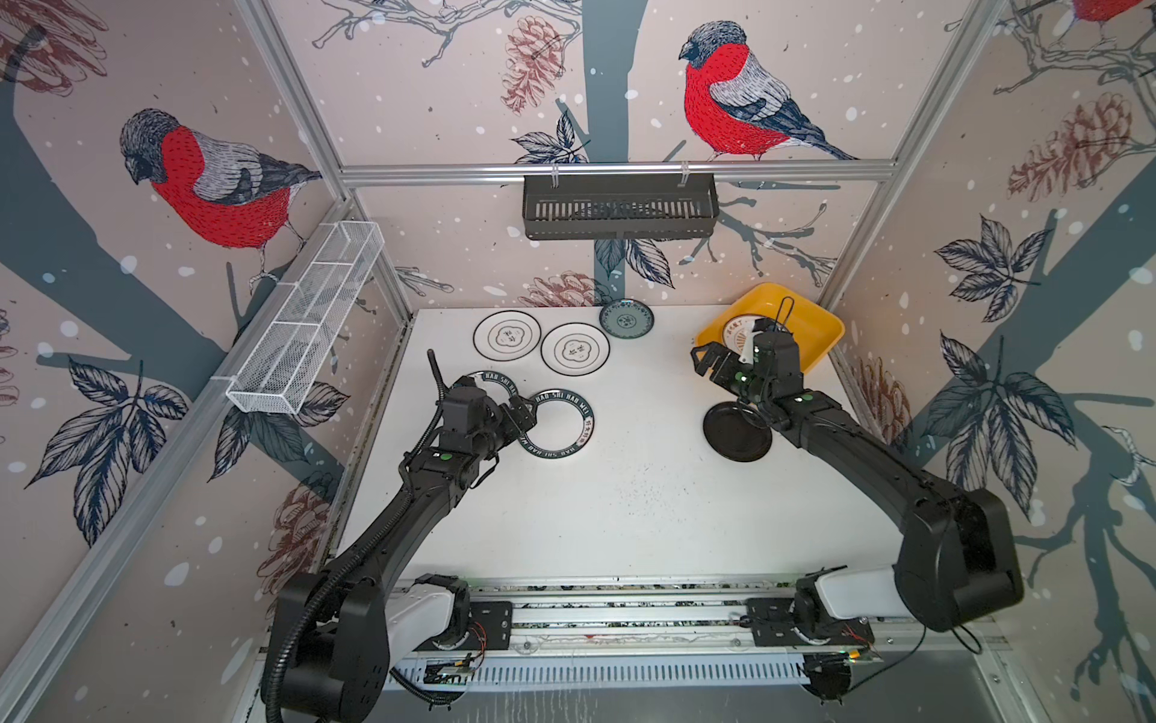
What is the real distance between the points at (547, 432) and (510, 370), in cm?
20.4
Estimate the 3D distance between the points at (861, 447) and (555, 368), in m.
0.70
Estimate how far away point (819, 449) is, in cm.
58.0
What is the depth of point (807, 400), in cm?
62.9
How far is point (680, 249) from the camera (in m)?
1.13
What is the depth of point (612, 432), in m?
0.98
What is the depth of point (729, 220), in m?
1.06
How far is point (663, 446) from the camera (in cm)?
96.3
